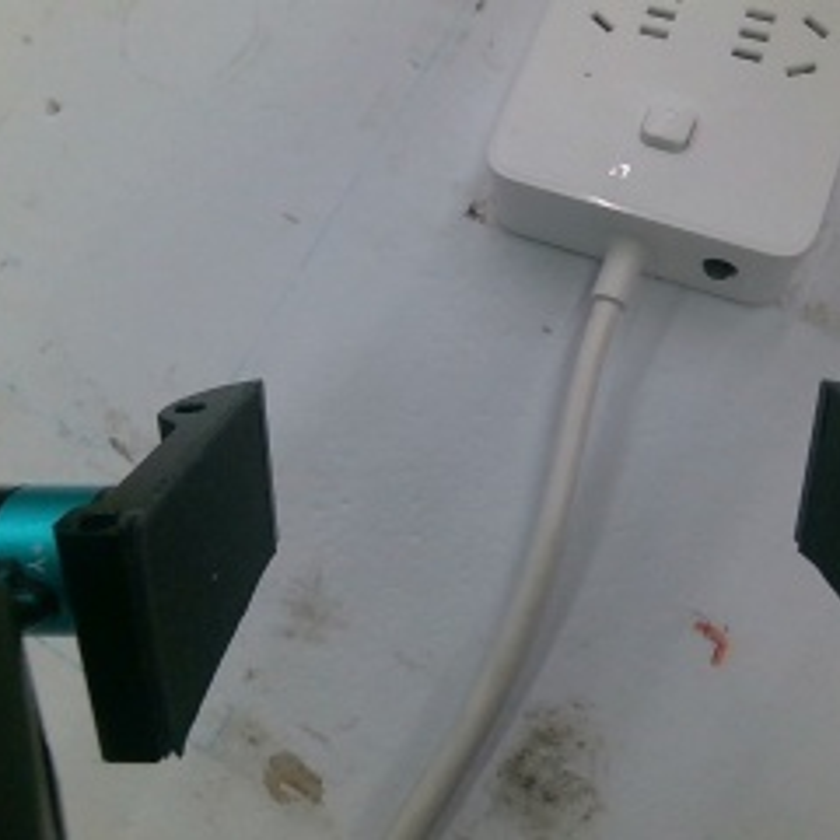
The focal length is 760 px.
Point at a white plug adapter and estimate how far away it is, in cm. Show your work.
Location: (677, 117)
Endpoints: (526, 64), (838, 158)
Apparent size = sqrt((838 - 526)^2 + (158 - 64)^2) = 326 px
Real size ≈ 8.3 cm
Distance from the camera = focal length * real size / apparent size = 760 * 8.3 / 326 = 19.3 cm
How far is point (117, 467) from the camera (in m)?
0.21
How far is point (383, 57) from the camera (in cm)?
24.7
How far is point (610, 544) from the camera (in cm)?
19.2
